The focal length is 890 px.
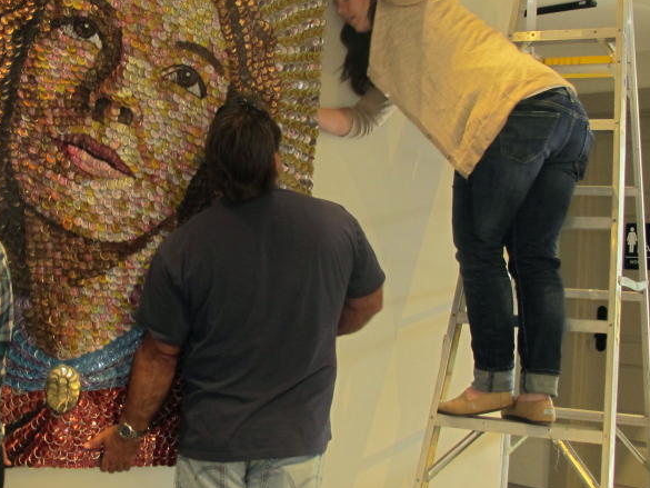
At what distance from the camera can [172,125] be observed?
222 centimetres

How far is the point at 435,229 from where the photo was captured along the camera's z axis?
2.74m

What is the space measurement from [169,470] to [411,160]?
1.14 meters

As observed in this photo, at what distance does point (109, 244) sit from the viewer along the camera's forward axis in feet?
7.04

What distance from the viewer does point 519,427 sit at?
221 cm

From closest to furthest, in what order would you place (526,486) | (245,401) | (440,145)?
(245,401) < (440,145) < (526,486)

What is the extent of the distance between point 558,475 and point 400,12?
2897mm

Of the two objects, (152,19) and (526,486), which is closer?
(152,19)

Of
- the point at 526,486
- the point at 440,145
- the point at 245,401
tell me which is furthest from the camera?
the point at 526,486

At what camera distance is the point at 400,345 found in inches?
105

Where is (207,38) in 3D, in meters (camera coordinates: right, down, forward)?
(-0.30, -0.53, 2.27)

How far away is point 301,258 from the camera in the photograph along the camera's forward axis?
1917mm

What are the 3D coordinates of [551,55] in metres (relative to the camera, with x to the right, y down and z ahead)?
(1.14, -0.96, 4.63)

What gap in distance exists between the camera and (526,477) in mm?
4612

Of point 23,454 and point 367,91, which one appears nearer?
point 23,454

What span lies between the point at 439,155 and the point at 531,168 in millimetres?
634

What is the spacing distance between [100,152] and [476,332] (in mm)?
1018

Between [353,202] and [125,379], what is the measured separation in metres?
0.84

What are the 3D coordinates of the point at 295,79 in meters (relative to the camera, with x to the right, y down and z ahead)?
(-0.08, -0.44, 2.40)

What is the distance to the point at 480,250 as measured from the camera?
7.19 ft

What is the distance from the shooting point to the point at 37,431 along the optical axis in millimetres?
2063

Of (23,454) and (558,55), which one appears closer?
(23,454)

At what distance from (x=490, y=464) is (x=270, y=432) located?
1160 millimetres
